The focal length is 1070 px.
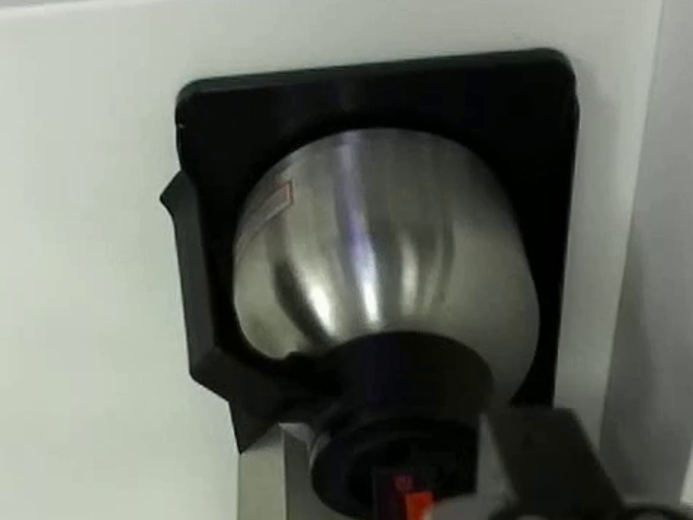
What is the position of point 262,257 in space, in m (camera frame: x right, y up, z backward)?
(-0.044, 0.001, -0.551)

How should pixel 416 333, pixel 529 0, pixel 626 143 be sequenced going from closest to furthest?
pixel 416 333
pixel 529 0
pixel 626 143

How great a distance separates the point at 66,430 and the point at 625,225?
15.96 inches

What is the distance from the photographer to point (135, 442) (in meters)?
0.76

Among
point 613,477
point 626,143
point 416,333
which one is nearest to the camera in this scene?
point 416,333

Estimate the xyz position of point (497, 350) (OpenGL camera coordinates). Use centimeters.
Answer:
(7.8, -4.7, -54.7)

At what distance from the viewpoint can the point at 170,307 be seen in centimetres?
67.6

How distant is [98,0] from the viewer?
546mm

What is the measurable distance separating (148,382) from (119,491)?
0.414 ft

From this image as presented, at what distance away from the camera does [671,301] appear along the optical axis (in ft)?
1.89

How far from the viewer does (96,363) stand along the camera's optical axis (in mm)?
705

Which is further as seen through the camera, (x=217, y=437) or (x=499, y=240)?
(x=217, y=437)

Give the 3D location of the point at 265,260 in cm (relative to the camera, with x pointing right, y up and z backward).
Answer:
(-4.2, -0.1, -54.8)

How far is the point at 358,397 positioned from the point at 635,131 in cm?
23.9

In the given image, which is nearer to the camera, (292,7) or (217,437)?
(292,7)

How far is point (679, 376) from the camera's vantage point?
57.3 centimetres

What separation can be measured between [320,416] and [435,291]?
9.0 centimetres

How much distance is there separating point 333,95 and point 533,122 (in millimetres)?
110

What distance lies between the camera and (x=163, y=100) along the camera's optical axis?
0.58 meters

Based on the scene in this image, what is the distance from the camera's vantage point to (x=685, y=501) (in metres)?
0.58

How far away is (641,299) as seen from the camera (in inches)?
24.96

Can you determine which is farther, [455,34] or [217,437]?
[217,437]

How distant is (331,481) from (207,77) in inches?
8.97
